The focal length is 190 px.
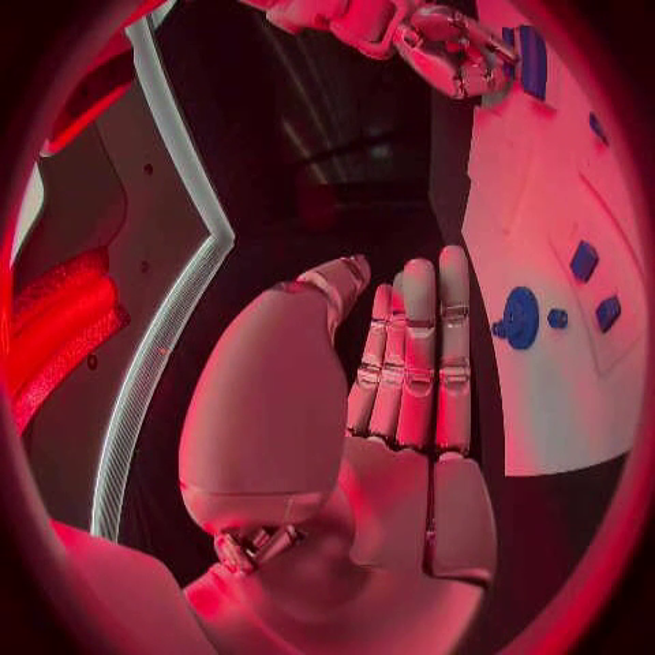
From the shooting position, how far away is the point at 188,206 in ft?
4.305

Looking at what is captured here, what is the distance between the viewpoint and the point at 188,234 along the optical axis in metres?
1.350

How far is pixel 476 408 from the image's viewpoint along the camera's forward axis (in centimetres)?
28.1
